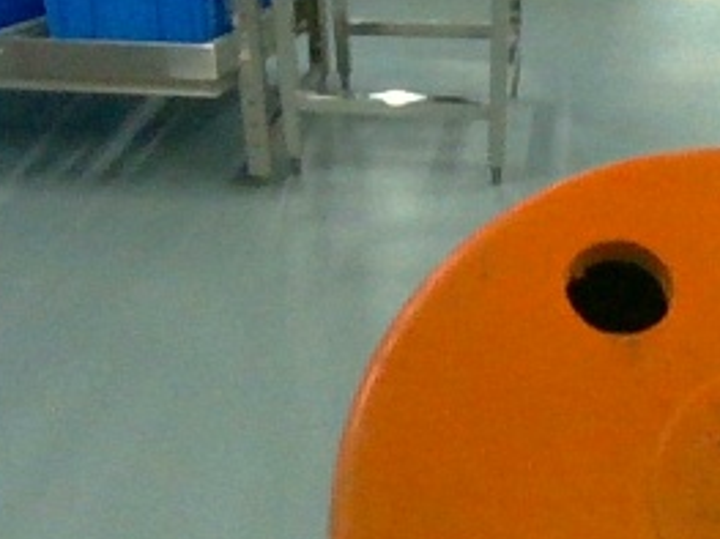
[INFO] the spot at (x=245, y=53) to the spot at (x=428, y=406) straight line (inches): 93.1
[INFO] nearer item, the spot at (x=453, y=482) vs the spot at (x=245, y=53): spot at (x=453, y=482)
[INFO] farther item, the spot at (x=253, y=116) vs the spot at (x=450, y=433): spot at (x=253, y=116)
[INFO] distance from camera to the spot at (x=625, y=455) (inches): 3.2
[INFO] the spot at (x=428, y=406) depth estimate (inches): 3.3
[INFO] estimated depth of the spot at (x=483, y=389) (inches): 3.3
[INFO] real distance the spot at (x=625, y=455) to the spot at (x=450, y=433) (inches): 0.5
